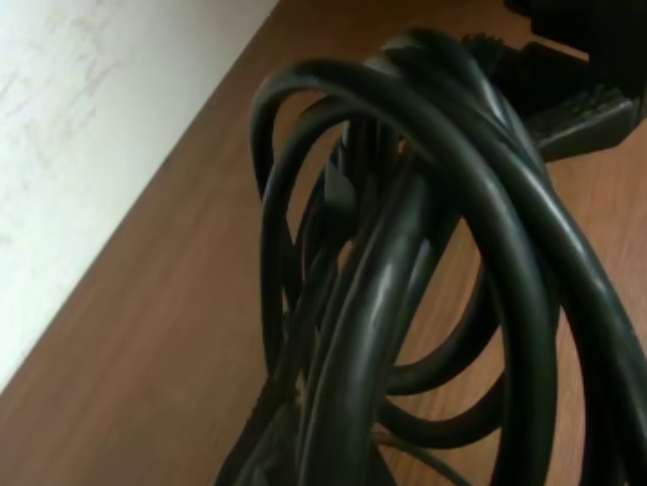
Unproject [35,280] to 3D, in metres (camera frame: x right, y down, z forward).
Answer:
(-0.293, 0.038, 0.600)

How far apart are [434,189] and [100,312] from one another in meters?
0.58

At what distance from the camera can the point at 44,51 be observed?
22.87 inches

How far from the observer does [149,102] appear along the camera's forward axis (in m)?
0.70

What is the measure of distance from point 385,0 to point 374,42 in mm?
100

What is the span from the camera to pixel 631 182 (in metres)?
0.49

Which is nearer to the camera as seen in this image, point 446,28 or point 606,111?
point 606,111

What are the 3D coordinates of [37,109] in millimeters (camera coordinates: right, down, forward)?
(-284, -133, 582)

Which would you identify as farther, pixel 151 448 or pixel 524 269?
pixel 151 448

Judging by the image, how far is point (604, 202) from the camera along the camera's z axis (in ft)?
1.59

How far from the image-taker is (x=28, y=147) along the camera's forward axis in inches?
22.79

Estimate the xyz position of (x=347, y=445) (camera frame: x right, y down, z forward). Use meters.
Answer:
(0.003, 0.024, 0.071)

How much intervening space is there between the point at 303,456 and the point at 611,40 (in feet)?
0.54

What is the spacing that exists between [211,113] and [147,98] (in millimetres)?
94

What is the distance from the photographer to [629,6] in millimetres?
165

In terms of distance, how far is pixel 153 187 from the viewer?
709 mm

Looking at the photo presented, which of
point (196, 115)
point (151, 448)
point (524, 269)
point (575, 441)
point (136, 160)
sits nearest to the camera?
point (524, 269)

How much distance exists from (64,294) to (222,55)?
386 millimetres

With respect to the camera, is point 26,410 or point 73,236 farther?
point 73,236

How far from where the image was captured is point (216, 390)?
49.6 centimetres

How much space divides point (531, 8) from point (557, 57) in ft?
0.07

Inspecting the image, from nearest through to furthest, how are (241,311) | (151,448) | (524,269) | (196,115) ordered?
(524,269) → (151,448) → (241,311) → (196,115)

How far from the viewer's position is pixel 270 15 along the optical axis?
2.926ft
